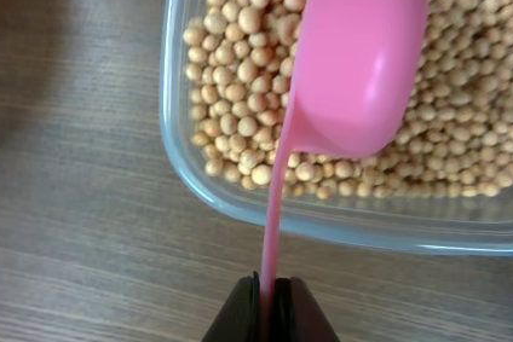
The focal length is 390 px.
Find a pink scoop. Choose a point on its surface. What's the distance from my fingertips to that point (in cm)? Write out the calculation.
Where the fingertips would meet: pixel (270, 296), depth: about 9.5 cm
Pink scoop: pixel (365, 9), depth: about 10.6 cm
Ahead = object depth - fingertip depth = 10.6 - 9.5 = 1.1 cm
Right of the fingertips: about 2.6 cm
Down from the fingertips: about -7.4 cm
Distance = sqrt(ahead^2 + right^2 + down^2) = sqrt(1.1^2 + 2.6^2 + (-7.4)^2) = 7.9 cm
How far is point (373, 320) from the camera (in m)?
0.215
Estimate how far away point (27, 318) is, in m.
0.247
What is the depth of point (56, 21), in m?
0.220
